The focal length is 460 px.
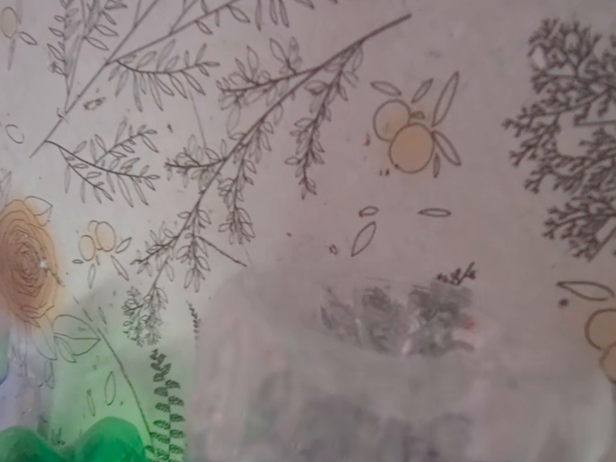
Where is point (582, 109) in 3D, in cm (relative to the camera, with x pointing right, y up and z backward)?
(5.2, 2.1, -8.5)

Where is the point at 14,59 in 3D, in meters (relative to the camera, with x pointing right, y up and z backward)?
(-0.100, 0.053, -0.175)

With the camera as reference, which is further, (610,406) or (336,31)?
(336,31)

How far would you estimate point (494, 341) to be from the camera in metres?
0.095

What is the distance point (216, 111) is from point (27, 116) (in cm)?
8.4

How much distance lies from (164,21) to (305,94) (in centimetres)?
5.0

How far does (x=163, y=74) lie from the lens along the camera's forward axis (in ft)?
0.457

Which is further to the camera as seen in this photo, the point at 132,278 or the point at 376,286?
the point at 132,278

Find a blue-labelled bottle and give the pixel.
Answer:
(378, 459)

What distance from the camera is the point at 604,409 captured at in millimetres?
84

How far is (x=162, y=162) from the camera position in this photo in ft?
0.466

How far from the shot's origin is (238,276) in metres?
0.130

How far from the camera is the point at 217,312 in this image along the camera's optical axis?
0.440ft

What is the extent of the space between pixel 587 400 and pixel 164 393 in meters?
0.122

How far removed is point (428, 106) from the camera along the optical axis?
100 mm

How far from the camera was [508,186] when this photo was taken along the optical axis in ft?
0.303

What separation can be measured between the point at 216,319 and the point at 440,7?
0.092m

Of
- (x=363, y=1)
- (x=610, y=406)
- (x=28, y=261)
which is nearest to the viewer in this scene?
(x=610, y=406)
